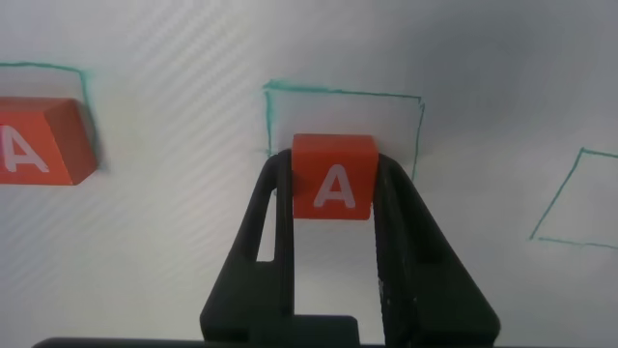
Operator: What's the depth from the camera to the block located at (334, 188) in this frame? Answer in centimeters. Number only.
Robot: 11.2
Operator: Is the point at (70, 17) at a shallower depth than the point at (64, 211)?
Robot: Yes
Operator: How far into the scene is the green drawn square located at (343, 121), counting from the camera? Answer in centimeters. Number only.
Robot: 11.6
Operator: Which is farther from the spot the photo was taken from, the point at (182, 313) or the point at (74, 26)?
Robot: point at (182, 313)
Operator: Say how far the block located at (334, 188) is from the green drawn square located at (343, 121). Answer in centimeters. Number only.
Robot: 2.5
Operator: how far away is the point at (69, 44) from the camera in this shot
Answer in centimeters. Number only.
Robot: 10.5
